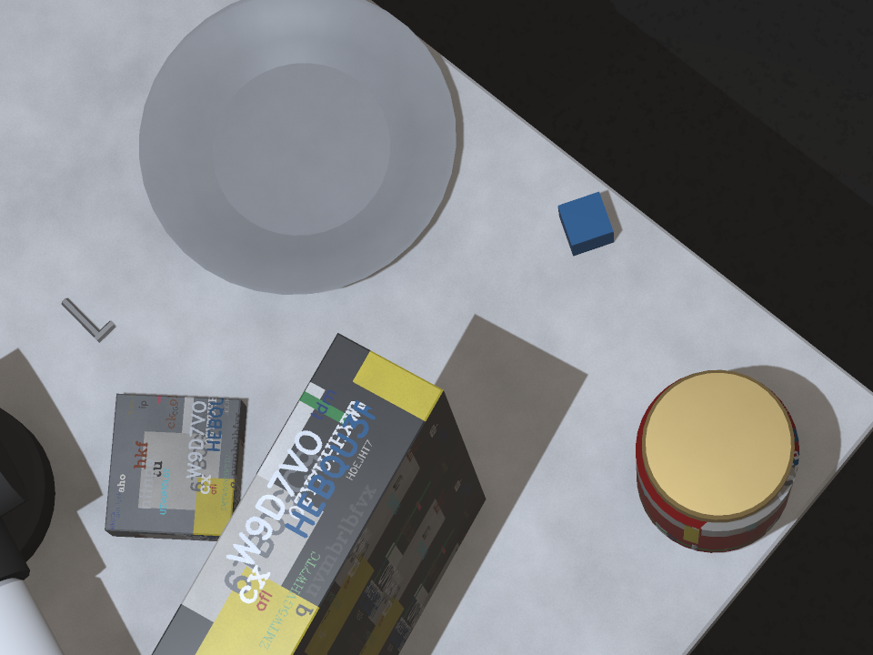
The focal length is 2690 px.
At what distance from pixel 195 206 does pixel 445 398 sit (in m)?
0.38

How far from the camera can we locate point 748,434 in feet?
4.65

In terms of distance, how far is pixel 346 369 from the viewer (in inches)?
48.24

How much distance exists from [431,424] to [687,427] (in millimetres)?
228

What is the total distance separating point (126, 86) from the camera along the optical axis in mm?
1602

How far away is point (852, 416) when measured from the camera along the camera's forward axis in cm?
152.5

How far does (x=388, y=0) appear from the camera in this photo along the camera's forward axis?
2487 millimetres

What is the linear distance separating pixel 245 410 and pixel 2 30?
0.28m

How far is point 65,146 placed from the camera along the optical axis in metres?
1.60

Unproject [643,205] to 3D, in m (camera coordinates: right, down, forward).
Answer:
(0.186, -0.110, 2.426)

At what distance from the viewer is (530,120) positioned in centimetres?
245.2

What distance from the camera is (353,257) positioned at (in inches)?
61.09

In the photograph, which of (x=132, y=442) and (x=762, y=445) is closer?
(x=762, y=445)

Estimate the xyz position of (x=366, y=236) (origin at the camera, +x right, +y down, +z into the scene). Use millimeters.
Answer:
(-41, -53, 1559)

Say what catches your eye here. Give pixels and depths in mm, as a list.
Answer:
- jar (716, 460): 1414 mm
- block (586, 224): 1536 mm

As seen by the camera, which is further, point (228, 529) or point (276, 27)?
point (276, 27)

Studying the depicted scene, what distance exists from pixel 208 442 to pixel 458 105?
0.817 feet

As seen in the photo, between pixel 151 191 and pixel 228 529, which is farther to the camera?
pixel 151 191
